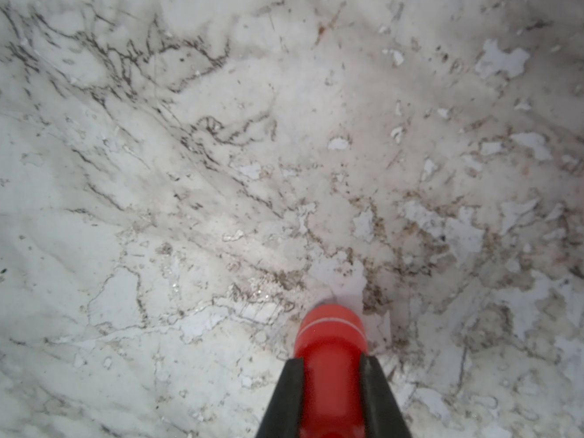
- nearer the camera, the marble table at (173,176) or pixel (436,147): Pixel (436,147)
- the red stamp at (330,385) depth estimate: 8.2 centimetres
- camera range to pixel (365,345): 9.9 centimetres
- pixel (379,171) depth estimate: 10.2 centimetres
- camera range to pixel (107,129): 12.2 centimetres
